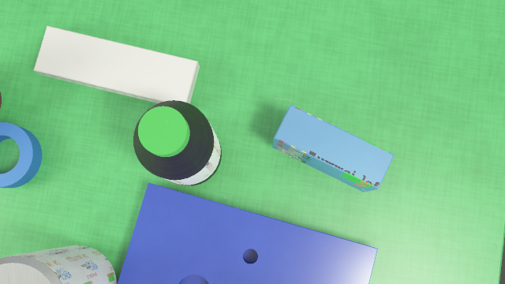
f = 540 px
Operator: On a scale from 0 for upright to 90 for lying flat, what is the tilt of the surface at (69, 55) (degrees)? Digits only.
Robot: 90
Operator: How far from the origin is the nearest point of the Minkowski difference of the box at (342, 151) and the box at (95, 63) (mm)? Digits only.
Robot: 78
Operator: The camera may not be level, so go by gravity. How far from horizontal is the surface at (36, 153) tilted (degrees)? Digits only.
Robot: 89
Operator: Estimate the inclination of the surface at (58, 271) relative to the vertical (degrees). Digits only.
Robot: 1
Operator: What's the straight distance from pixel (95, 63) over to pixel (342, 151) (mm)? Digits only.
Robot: 216
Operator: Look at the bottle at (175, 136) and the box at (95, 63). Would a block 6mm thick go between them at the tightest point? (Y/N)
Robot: Y.
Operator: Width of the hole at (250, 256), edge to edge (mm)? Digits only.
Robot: 12
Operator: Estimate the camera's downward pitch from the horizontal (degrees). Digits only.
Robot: 82
